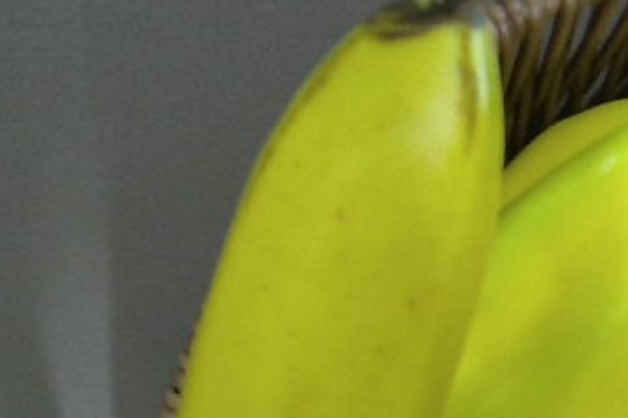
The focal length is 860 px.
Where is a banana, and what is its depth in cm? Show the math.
Location: (344, 290)
Edges: (194, 342), (445, 392)
Apparent size = sqrt((445 - 194)^2 + (392 - 342)^2) = 256 px
Physical size: about 3.6 cm
Distance from the camera = focal length * physical size / apparent size = 860 * 3.6 / 256 = 12.1 cm
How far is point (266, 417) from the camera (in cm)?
11.6
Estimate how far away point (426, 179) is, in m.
0.110
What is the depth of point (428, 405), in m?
0.118
